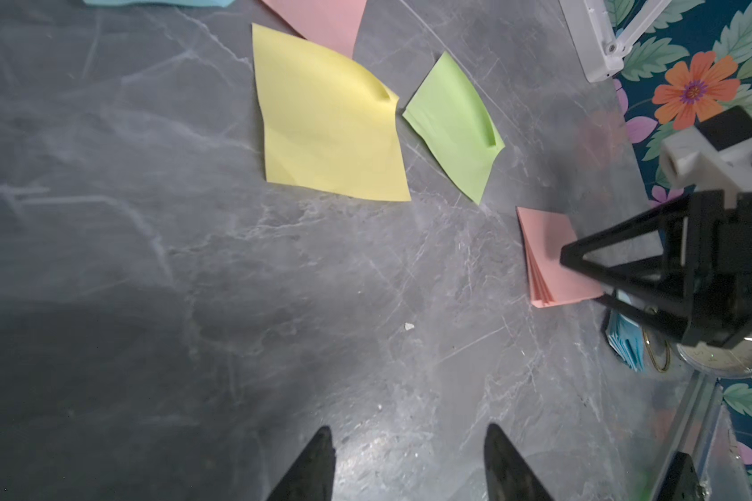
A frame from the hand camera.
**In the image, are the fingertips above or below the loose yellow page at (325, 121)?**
below

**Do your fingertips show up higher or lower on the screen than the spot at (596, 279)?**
lower

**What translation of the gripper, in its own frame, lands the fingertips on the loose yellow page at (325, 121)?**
45 mm left, 82 mm up, 104 mm forward

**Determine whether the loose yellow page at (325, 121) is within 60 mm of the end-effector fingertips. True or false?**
false

